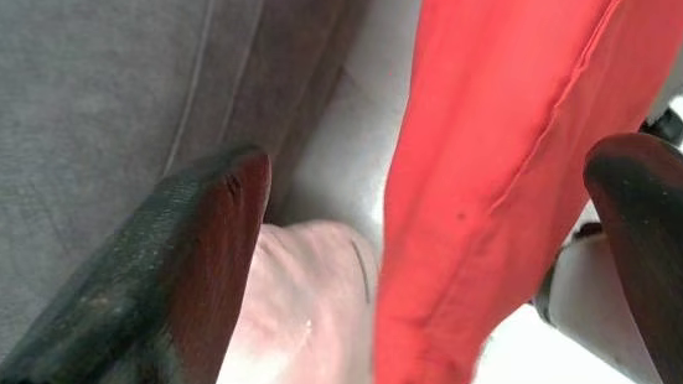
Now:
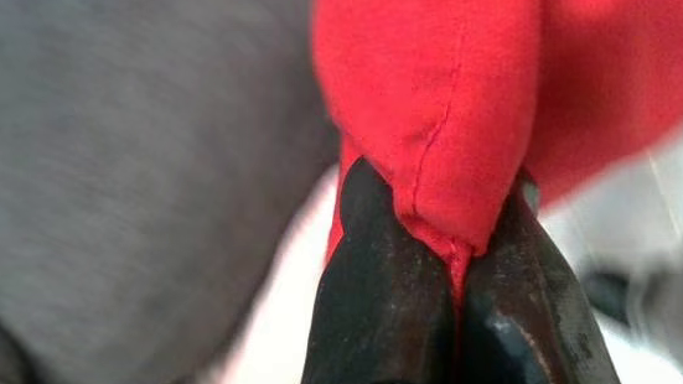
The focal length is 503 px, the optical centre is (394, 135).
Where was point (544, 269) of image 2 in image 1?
on the gripper
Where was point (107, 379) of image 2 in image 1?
out of view
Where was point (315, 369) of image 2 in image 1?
on the gripper
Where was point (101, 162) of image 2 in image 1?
out of view
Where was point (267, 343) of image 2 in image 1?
out of view
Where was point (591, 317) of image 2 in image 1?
on the gripper
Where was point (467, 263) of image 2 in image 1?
on the gripper
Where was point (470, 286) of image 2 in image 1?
on the gripper
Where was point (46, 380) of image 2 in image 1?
out of view
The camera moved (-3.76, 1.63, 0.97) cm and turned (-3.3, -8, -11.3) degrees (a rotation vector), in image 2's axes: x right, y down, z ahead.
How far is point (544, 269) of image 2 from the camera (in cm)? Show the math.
In image 1: it moves with the camera, so can't triangulate
Depth ≈ 5.8 cm
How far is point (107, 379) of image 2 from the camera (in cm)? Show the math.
In image 1: out of view, so can't triangulate
Depth ≈ 37.4 cm
